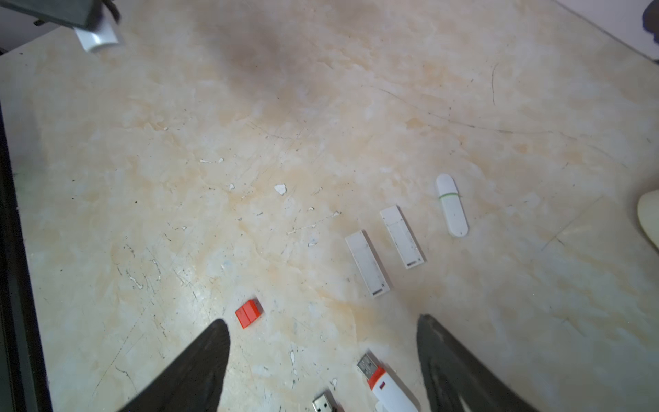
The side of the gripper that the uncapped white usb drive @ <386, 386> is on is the right.
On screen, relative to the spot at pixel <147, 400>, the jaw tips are higher.
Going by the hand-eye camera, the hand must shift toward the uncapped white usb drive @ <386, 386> down.
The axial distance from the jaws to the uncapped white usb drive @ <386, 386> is 3.9 centimetres.
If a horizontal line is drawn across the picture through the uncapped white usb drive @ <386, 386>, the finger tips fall above it.
